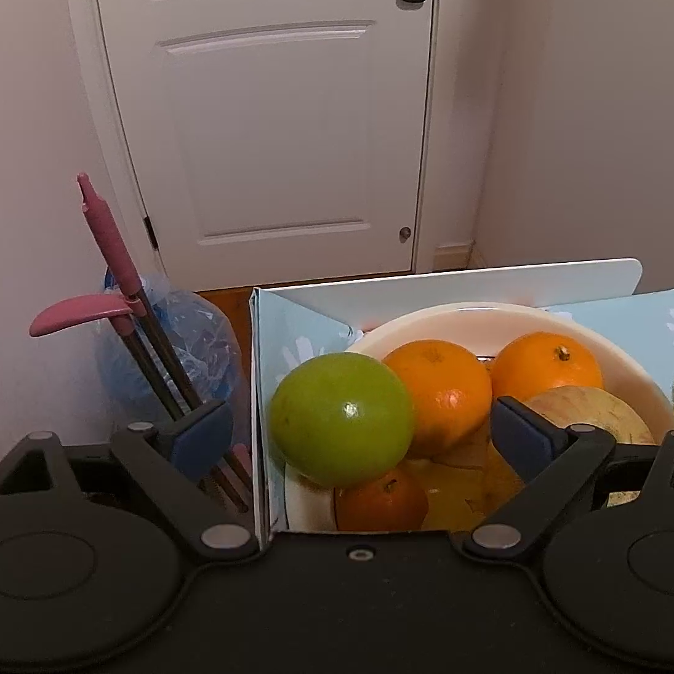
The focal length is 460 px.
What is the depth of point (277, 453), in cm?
18.6
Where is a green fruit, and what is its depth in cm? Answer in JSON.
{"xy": [341, 419], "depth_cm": 15.3}
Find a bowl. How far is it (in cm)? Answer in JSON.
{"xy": [634, 371], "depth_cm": 22.2}
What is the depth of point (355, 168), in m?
1.168
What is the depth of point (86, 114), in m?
0.871
